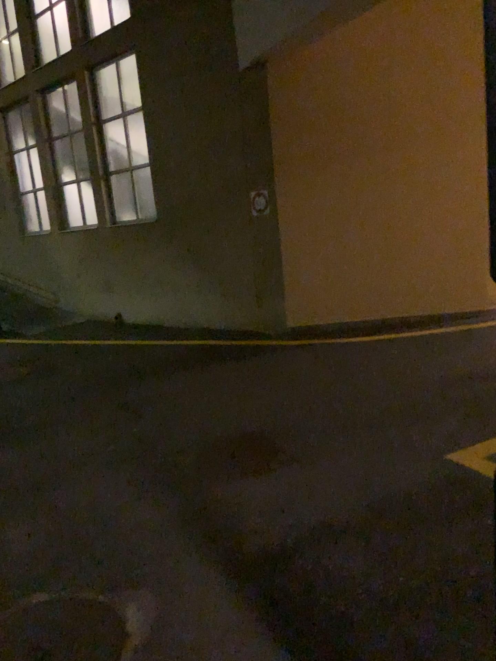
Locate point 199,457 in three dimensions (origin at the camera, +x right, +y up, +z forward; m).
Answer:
(-0.34, -0.94, 3.84)

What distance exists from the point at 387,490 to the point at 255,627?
1253 millimetres

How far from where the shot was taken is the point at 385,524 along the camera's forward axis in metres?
2.73

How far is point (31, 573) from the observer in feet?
8.56

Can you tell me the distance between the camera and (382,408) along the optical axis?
14.6ft

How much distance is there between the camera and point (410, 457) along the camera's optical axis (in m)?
3.48

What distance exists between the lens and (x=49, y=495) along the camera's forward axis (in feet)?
11.4

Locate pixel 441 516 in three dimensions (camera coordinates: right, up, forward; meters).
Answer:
(0.98, -0.97, 2.74)

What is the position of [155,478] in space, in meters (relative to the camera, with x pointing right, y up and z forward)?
(-0.60, -1.01, 3.57)

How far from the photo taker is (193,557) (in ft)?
8.55

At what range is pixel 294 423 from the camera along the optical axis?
14.3ft

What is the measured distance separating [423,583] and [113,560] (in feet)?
4.68

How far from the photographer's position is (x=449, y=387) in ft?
15.7

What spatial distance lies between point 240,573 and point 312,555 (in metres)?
0.35

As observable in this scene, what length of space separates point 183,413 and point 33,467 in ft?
4.45

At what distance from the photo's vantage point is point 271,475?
11.3 feet

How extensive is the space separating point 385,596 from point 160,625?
90 centimetres
